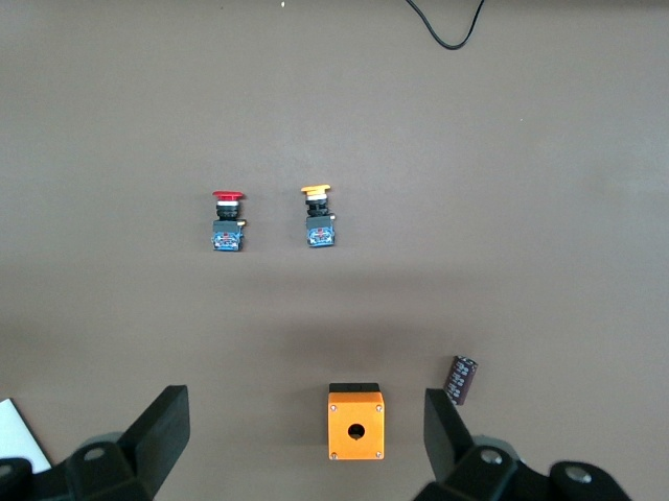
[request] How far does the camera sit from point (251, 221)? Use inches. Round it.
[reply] Roughly 22 inches.
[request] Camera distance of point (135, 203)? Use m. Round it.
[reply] Point (135, 203) sits about 0.55 meters away.
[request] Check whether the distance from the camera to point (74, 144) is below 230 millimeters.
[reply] no
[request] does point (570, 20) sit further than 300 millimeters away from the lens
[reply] yes
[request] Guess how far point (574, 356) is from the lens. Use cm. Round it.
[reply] Somewhere near 58 centimeters.
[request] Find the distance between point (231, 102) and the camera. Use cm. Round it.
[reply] 54 centimeters or so.
